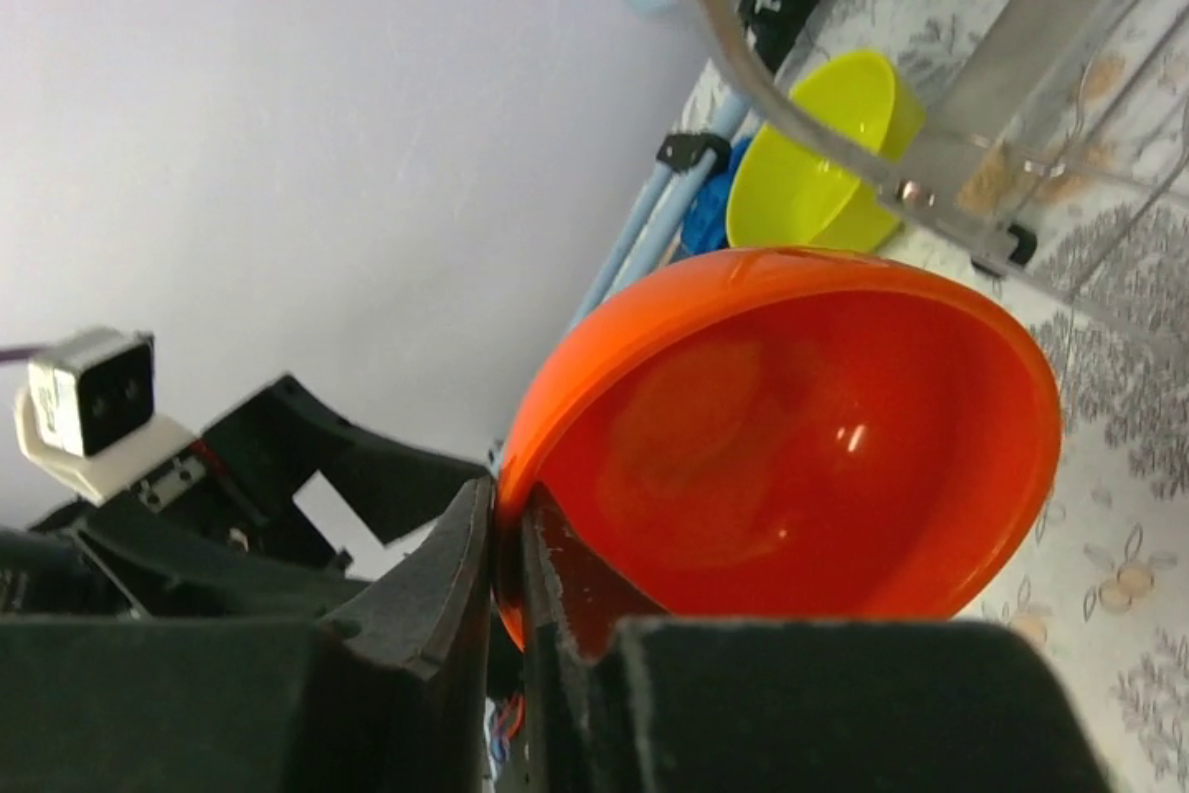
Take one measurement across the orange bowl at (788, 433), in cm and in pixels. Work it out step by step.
True span: about 10.5 cm
Edge pixels: (512, 428), (1060, 438)
Span in the image = sqrt((1060 - 512)^2 + (438 - 428)^2) = 548 px
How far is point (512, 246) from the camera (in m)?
0.74
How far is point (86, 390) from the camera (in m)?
0.27
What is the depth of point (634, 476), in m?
0.18
